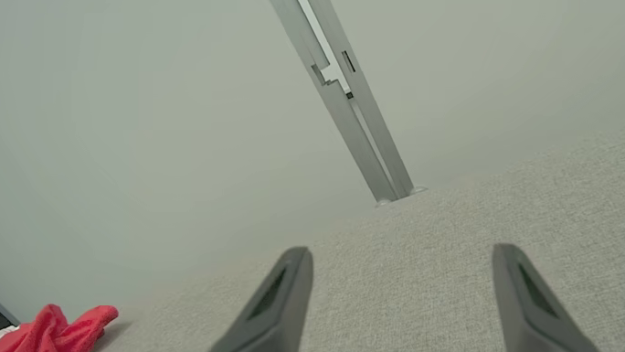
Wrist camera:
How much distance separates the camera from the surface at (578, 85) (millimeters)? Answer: Somewhere near 652mm.
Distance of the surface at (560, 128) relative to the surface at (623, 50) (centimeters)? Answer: Somewhere around 14.0cm.
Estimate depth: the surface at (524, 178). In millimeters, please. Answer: Its depth is about 386mm.
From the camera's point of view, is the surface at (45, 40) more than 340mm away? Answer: Yes
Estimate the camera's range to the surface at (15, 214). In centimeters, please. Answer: Around 102.3cm.
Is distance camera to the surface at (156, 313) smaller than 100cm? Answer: Yes
